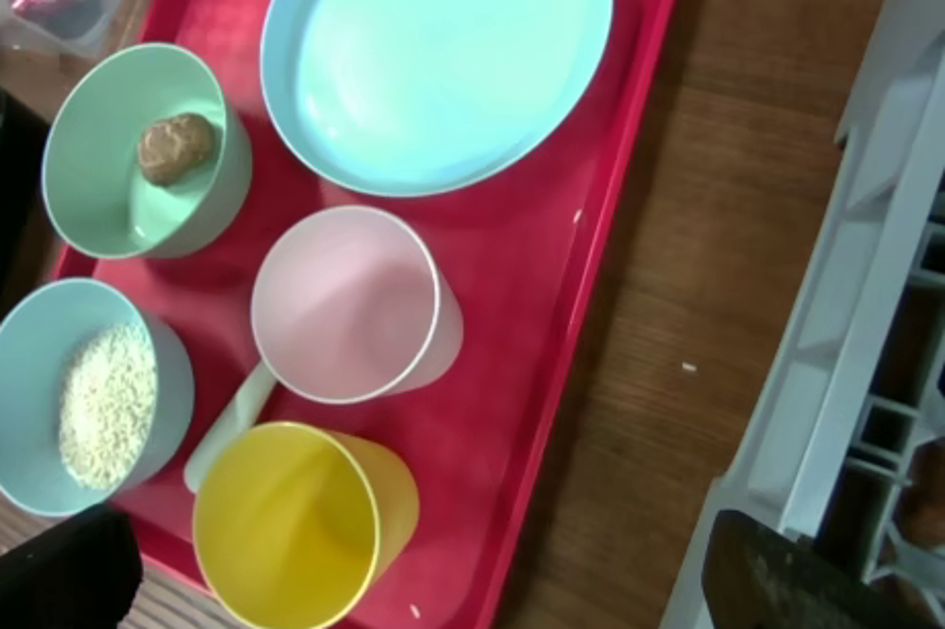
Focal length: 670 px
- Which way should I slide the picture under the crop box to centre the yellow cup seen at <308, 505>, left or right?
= right
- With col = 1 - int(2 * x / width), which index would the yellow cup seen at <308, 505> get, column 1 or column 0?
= column 1
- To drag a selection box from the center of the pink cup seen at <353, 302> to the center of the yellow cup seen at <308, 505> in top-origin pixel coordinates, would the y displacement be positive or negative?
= positive
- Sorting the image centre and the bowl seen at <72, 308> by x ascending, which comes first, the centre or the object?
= the object
